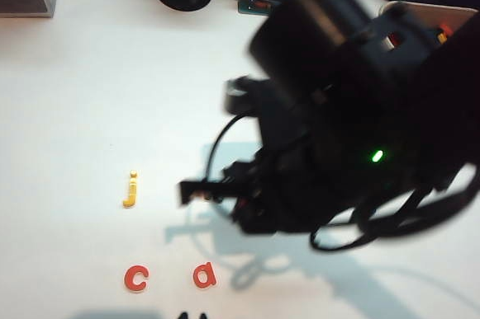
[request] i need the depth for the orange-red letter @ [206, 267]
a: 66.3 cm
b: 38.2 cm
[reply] b
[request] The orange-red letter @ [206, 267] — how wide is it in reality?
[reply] 2.1 cm
